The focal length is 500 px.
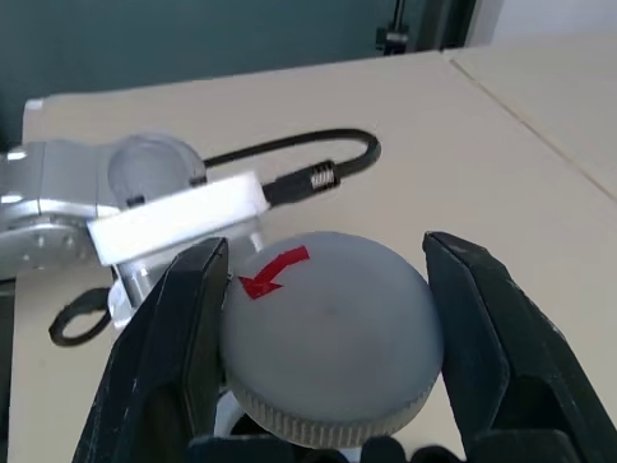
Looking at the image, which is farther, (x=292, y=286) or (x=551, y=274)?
(x=551, y=274)

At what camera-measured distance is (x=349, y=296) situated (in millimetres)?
114

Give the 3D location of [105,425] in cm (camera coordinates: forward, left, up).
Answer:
(6.8, 2.8, -2.7)

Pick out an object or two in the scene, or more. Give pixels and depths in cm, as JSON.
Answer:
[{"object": "grey cap", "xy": [333, 313], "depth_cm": 11.0}]

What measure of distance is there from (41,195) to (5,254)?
0.04m

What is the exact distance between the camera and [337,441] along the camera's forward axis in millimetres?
95

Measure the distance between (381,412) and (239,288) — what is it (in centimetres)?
4.1

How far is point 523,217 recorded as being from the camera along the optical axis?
0.50 metres

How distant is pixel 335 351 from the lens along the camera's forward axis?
0.339 ft

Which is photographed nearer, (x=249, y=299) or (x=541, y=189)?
(x=249, y=299)

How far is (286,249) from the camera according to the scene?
0.412ft

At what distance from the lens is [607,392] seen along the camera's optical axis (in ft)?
1.18

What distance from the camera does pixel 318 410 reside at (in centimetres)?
9.5

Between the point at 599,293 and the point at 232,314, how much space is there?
0.41 m

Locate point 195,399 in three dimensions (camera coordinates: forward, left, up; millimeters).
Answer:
(80, 18, -27)

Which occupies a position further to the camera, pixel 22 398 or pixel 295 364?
pixel 22 398

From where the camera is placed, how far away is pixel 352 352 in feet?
0.34

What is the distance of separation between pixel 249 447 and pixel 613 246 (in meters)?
0.50
